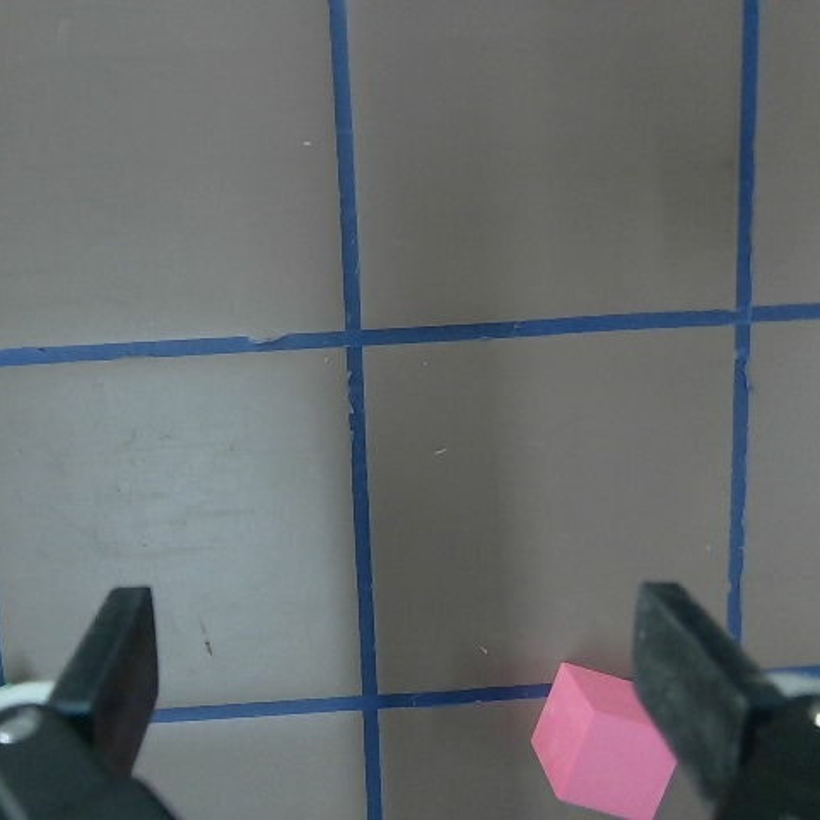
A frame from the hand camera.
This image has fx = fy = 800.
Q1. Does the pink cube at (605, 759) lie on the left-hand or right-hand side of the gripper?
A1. right

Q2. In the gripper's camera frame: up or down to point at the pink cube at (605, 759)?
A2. down

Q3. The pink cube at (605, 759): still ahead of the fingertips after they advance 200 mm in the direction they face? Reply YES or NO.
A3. YES

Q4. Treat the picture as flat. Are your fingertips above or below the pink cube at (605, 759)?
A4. above

